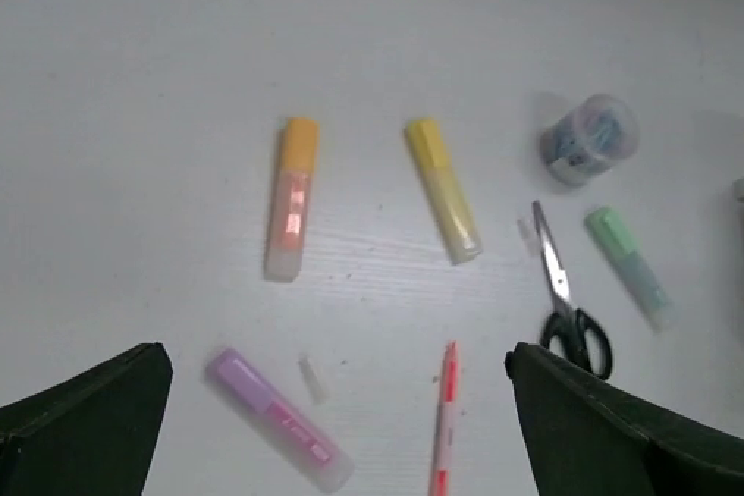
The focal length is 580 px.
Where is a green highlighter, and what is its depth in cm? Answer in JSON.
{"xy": [608, 229], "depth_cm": 48.4}
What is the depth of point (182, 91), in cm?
41.0
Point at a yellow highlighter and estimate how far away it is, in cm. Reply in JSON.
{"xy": [427, 146], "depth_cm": 44.7}
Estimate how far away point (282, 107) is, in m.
0.432
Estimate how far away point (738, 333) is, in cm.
52.4
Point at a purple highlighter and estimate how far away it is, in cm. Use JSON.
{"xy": [304, 442], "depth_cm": 37.4}
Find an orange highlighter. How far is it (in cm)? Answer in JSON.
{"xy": [301, 137], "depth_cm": 41.3}
